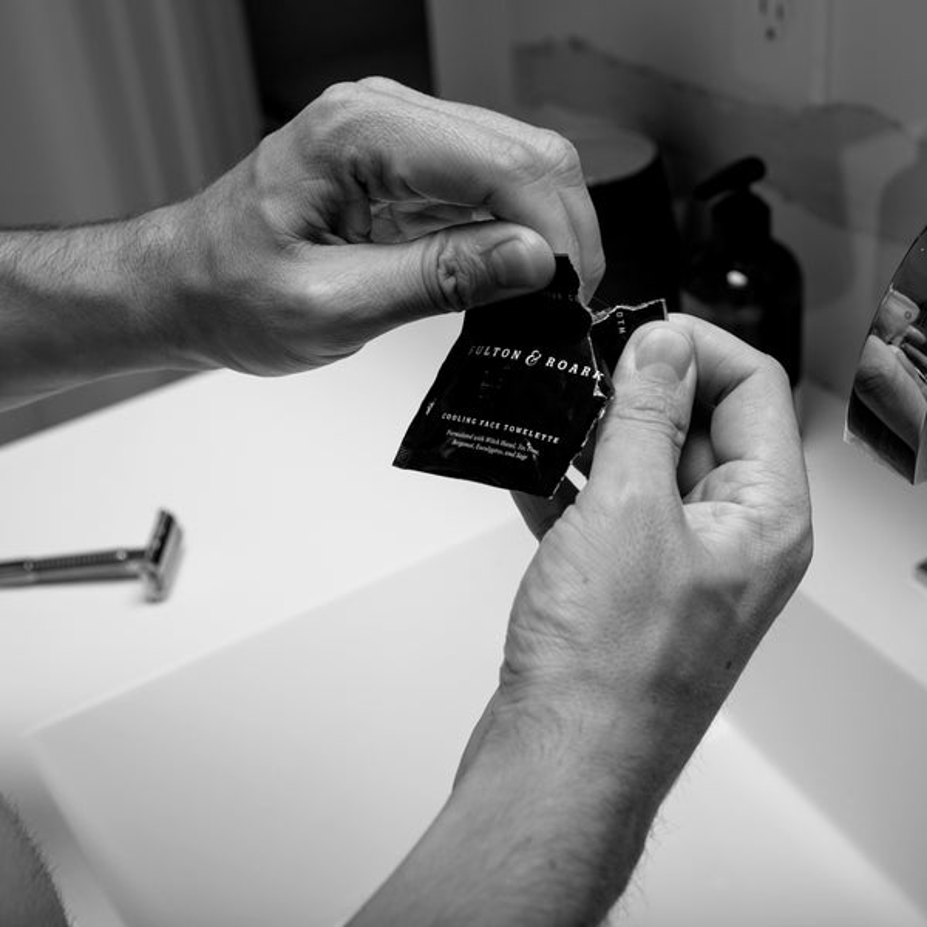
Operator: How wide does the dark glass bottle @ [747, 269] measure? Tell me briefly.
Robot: Around 6.8 cm across.
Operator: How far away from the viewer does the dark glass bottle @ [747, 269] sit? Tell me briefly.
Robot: Around 117.1 cm.
